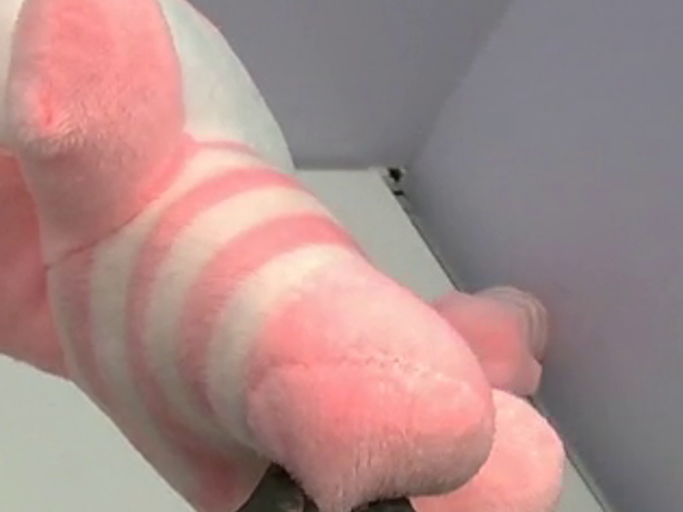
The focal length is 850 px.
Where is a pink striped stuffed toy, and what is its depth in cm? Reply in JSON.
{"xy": [57, 150], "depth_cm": 12.5}
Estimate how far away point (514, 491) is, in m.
0.15
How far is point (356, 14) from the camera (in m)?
0.80
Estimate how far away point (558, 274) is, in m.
0.88
